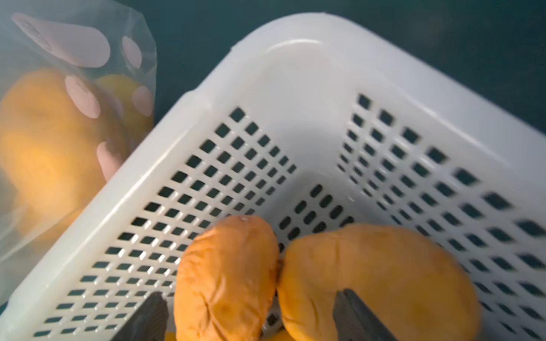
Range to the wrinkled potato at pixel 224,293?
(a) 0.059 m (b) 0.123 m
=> (b)
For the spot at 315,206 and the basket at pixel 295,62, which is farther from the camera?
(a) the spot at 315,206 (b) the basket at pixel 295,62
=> (a)
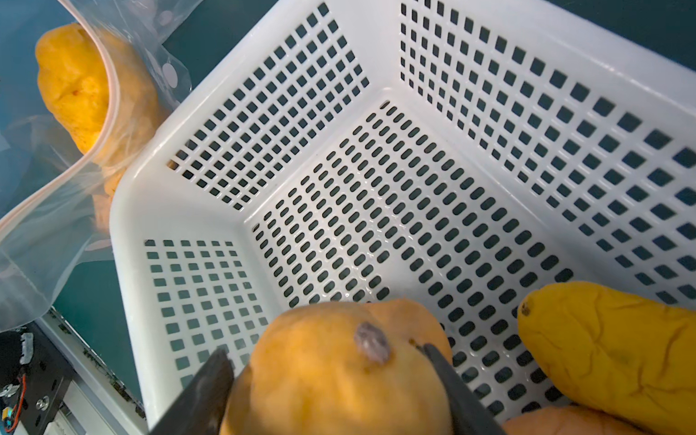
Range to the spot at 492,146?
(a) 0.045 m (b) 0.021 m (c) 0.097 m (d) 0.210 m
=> (d)
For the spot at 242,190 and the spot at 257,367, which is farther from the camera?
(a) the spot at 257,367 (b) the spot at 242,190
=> (b)
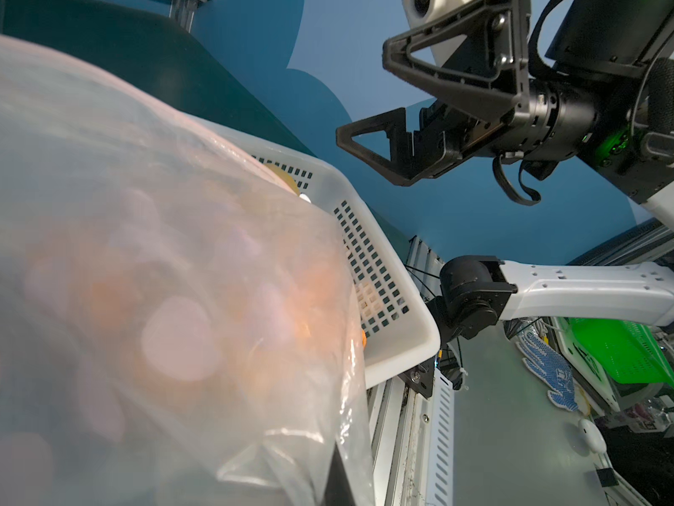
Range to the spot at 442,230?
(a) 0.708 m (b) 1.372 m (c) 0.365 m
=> (a)
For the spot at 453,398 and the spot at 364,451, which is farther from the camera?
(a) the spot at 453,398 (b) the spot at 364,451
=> (a)
